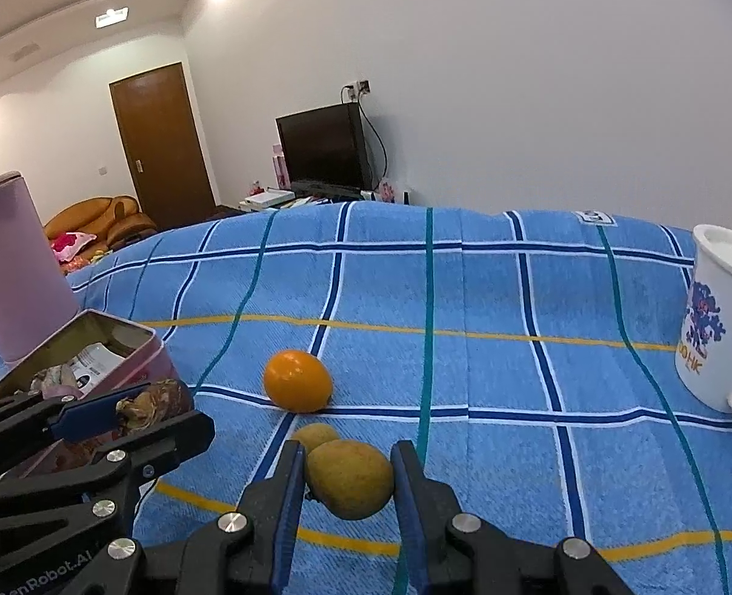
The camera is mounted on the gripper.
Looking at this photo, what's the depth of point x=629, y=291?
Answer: Around 9.5 in.
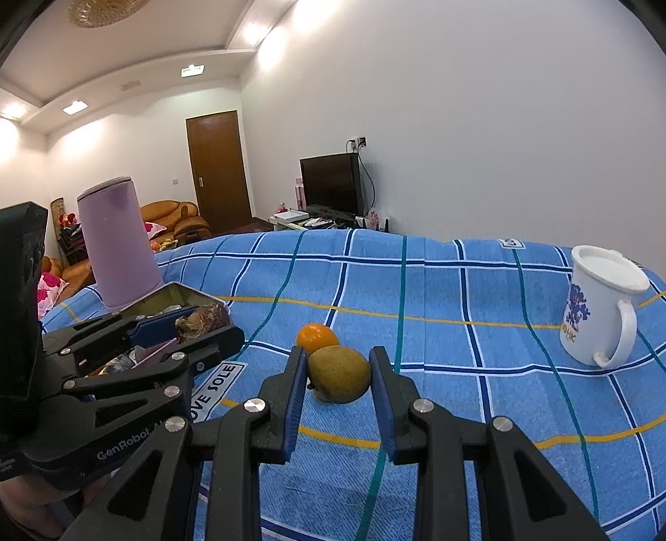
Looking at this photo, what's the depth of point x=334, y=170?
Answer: Around 72.9 in.
